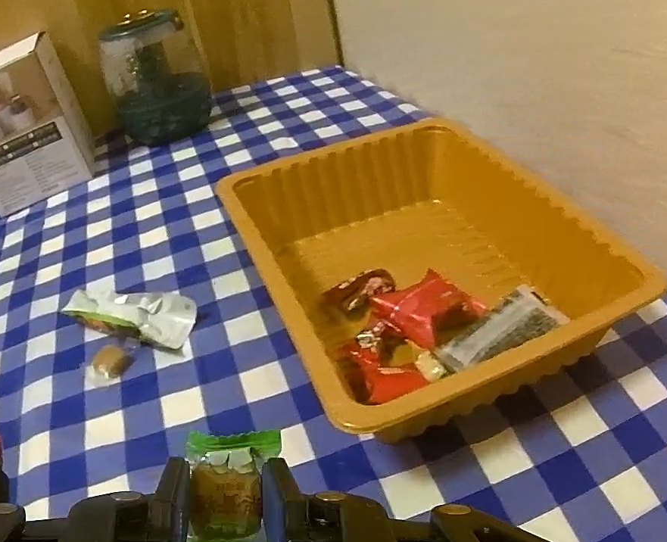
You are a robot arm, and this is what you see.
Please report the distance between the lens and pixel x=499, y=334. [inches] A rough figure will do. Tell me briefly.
About 13 in.
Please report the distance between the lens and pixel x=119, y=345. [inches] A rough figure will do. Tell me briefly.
About 15 in.
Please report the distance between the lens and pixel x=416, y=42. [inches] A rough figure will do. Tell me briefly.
About 24 in.
